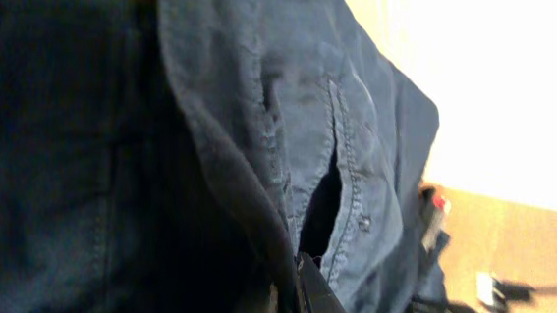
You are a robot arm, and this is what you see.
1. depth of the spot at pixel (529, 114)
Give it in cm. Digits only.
58.4
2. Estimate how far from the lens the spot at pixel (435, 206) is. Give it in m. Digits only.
0.733
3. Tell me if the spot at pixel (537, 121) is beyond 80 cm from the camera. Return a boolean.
false
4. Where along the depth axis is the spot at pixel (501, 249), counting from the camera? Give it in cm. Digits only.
92.5
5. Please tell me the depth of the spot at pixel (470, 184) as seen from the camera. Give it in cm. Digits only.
92.6
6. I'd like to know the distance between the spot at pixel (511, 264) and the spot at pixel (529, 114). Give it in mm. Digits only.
553
